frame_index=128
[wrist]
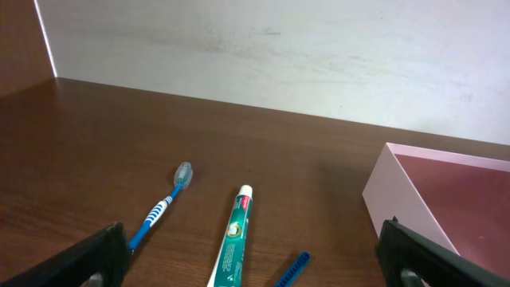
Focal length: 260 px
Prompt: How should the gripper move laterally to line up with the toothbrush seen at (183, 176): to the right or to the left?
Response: left

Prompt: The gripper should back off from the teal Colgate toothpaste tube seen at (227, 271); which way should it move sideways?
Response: right

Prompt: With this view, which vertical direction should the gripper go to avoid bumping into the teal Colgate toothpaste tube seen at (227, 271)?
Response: up

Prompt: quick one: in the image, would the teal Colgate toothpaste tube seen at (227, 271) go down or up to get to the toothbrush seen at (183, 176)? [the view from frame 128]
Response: up

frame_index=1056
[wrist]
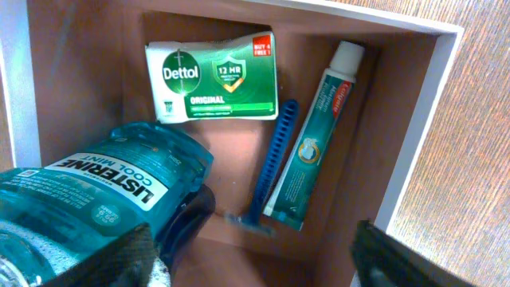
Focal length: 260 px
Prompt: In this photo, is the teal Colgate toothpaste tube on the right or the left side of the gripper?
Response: right

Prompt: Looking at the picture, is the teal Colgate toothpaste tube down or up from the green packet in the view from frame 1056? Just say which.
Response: down

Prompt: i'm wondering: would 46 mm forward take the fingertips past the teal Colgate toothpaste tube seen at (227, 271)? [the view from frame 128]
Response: nope

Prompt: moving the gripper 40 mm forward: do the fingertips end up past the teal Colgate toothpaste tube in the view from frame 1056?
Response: nope

